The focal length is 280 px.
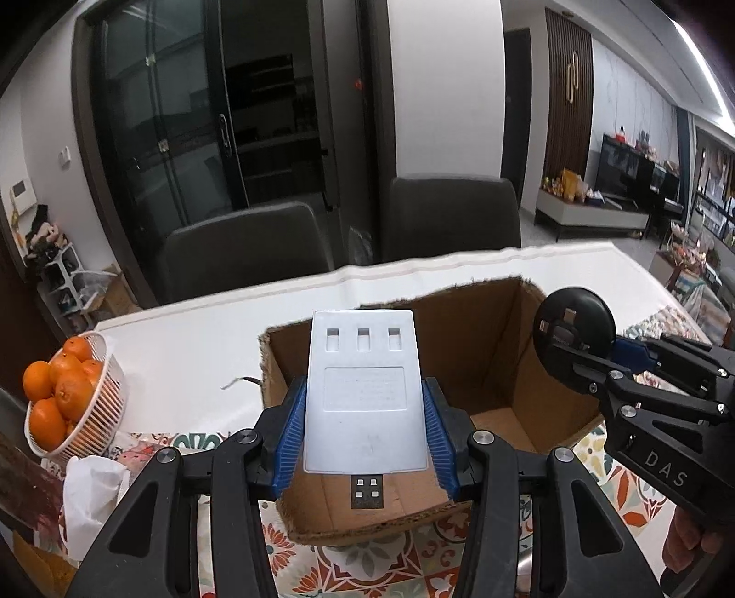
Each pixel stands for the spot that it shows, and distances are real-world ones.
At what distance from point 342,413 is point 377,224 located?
1.576m

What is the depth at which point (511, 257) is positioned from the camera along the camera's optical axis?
0.531m

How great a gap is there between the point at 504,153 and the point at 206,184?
297.4 cm

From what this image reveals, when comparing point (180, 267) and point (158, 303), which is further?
point (158, 303)

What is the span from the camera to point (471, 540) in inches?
1.73

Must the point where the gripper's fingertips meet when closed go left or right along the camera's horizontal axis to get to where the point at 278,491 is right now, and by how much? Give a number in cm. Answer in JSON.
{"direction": "left", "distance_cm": 2.3}

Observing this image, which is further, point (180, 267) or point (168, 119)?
point (168, 119)

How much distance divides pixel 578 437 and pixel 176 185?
1600mm

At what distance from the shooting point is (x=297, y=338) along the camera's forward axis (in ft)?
0.664

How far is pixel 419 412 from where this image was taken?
10.4 cm

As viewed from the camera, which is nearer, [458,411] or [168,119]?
[458,411]

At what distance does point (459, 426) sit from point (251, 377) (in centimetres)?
32.6

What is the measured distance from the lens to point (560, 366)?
4.69 inches

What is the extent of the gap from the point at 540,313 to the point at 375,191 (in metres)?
1.453

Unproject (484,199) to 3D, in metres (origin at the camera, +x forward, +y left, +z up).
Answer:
(0.658, -0.318, 0.301)

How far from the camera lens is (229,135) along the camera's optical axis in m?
0.985

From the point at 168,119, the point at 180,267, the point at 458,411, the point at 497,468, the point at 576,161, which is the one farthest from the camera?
the point at 576,161

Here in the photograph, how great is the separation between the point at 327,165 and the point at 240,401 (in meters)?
1.347

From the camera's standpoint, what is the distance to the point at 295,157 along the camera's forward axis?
8.732ft

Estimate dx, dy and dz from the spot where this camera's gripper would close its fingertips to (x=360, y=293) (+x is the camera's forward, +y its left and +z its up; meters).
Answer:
(0.338, 0.006, 0.067)

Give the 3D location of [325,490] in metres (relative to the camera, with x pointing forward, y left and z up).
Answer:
(0.233, 0.037, -0.171)

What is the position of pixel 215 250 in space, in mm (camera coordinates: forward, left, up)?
(522, 311, 129)

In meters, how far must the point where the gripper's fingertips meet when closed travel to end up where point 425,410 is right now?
0.036

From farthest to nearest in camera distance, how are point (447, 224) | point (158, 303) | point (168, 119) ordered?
1. point (158, 303)
2. point (168, 119)
3. point (447, 224)

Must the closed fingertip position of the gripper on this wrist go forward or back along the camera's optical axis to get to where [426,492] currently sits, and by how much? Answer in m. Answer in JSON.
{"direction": "forward", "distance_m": 0.095}

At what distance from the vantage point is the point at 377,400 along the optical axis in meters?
0.106

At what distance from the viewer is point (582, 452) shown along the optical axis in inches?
8.87
